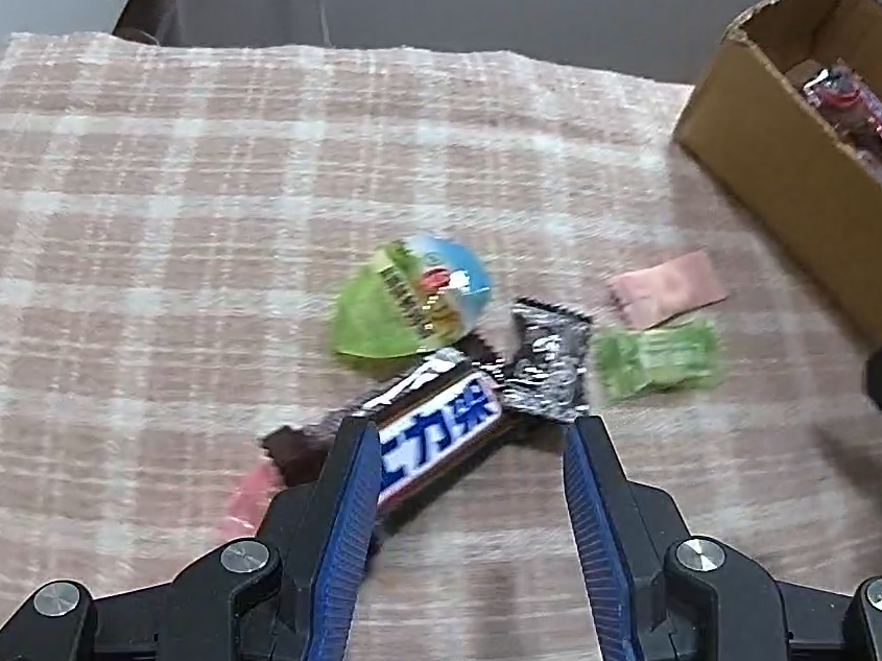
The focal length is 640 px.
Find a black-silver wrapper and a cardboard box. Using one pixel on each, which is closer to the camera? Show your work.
Black-silver wrapper: pixel (545, 370), depth ≈ 19.6 cm
Cardboard box: pixel (788, 182), depth ≈ 23.8 cm
Comparison: 19.6 < 23.8
Closer to the camera: black-silver wrapper
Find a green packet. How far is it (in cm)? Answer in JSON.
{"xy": [658, 361], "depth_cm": 21.2}
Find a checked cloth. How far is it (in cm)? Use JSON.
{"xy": [89, 244], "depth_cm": 19.4}
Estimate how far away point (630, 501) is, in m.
0.090
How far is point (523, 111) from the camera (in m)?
0.264
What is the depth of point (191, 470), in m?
0.167
